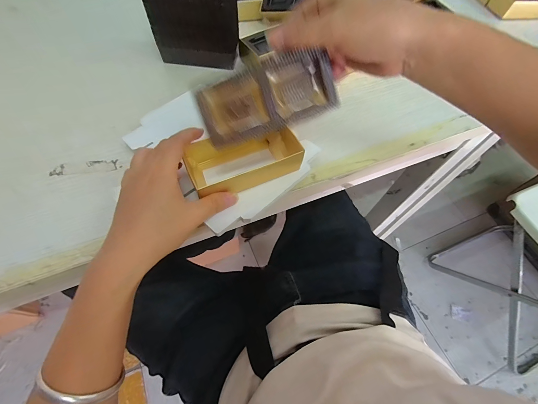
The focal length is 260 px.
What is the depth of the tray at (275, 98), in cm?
21.3
